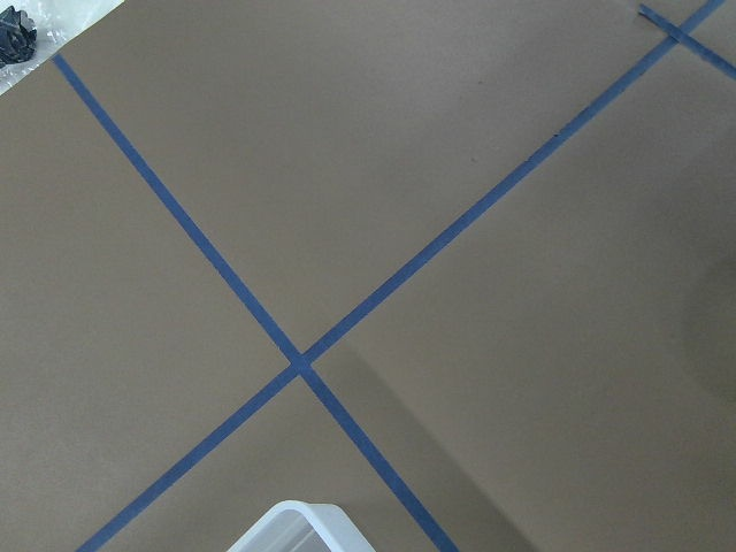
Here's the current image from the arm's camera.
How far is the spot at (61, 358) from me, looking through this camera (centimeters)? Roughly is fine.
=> 42 cm
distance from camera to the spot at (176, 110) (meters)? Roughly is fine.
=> 0.48 m
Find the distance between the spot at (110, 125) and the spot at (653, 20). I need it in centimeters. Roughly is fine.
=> 48 cm
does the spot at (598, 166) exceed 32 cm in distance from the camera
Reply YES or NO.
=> YES
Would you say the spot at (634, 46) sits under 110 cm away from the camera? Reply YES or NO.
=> YES
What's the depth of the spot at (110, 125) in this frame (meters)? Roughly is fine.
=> 0.48 m
